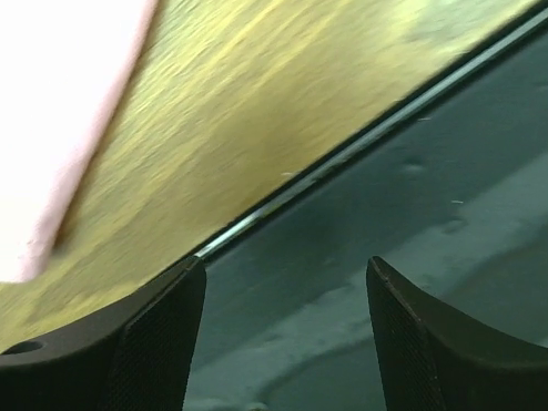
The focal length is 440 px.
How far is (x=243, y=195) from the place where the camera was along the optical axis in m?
0.16

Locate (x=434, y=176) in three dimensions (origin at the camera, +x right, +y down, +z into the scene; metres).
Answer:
(0.060, -0.011, 0.158)

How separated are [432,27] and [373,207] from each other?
66mm

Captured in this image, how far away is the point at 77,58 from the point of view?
0.14 metres

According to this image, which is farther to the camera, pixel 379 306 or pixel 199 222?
pixel 199 222

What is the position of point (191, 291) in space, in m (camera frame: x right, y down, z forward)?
(-0.025, 0.026, 0.131)

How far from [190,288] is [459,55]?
114mm

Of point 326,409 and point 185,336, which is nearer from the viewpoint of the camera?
point 185,336

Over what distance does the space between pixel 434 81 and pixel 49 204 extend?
0.14m

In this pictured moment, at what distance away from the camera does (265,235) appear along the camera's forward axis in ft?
0.56

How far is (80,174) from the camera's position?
0.521 feet

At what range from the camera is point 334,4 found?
0.13 metres

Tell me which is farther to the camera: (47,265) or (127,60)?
(47,265)

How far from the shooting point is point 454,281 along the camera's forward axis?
177 mm

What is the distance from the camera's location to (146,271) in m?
0.18

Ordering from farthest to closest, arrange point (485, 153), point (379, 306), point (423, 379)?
point (485, 153)
point (379, 306)
point (423, 379)

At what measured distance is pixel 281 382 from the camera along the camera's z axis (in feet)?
0.66

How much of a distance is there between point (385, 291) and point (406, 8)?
0.290 feet

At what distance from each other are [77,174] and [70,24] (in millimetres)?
50

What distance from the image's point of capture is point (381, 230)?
0.552 ft

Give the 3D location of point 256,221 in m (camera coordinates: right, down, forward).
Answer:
(-0.006, 0.006, 0.168)

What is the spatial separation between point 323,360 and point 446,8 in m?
0.15

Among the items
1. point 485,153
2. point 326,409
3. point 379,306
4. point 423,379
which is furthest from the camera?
point 326,409
